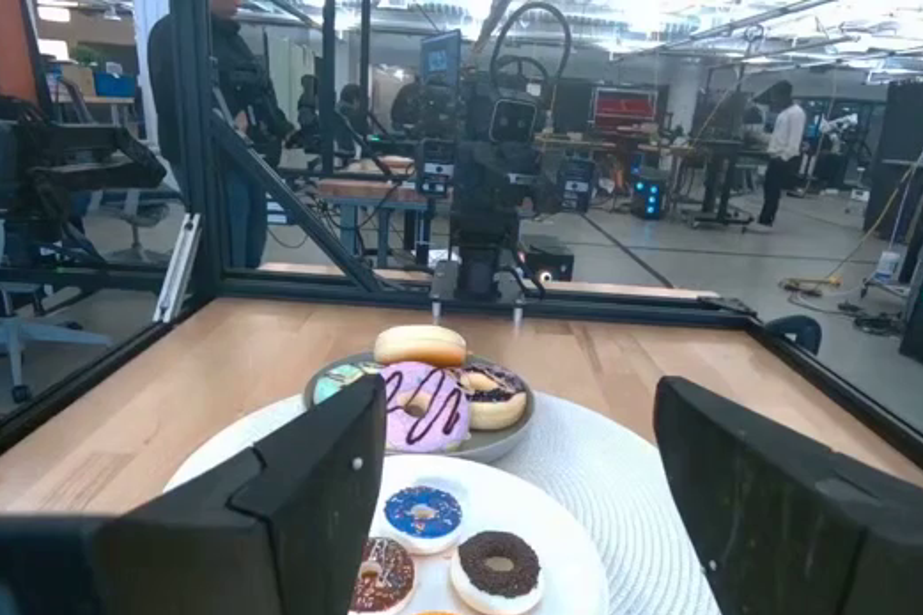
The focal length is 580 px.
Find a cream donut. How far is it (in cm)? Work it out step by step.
Position in the image: (427, 344)
Edges: (374, 346), (465, 346)
Size in the image = 465 - 374 = 91 px
Physical size ≈ 7.9 cm
Depth = focal length * physical size / size in the image = 580 * 7.9 / 91 = 50.4 cm
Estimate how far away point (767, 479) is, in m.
0.07
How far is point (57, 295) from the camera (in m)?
2.71
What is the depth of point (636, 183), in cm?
490.9
